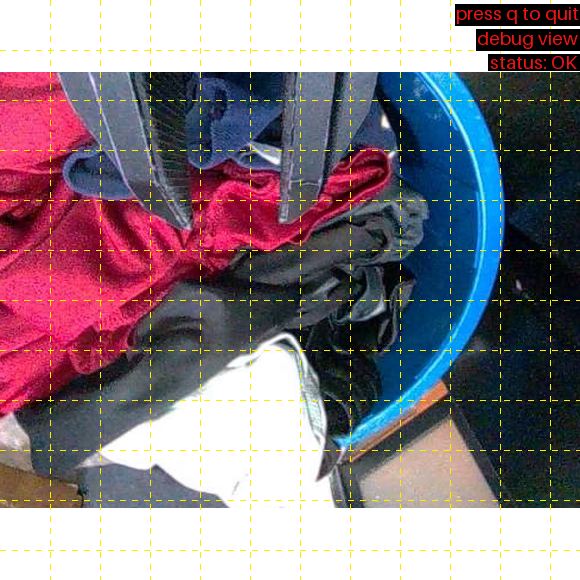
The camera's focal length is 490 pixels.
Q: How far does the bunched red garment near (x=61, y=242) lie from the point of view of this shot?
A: around 23.8 centimetres
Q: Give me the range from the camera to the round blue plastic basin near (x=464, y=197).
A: around 29.2 centimetres
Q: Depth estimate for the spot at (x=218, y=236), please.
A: around 26.2 centimetres
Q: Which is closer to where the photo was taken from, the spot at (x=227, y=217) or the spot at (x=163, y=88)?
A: the spot at (x=163, y=88)
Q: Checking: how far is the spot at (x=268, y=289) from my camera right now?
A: around 28.0 centimetres
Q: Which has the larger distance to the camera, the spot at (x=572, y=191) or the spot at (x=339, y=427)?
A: the spot at (x=339, y=427)
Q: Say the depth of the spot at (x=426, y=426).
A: around 98.1 centimetres
